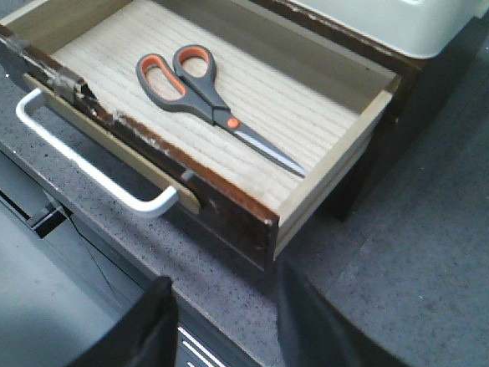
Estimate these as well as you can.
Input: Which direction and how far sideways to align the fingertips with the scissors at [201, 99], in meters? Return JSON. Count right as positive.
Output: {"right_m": -0.023}
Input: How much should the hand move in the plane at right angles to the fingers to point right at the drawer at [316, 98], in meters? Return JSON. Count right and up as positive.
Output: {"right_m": 0.082, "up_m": 0.018}
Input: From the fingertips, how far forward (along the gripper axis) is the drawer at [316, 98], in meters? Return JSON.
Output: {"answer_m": 0.287}
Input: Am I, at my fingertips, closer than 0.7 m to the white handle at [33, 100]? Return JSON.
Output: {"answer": true}
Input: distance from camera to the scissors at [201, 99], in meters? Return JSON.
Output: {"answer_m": 0.370}
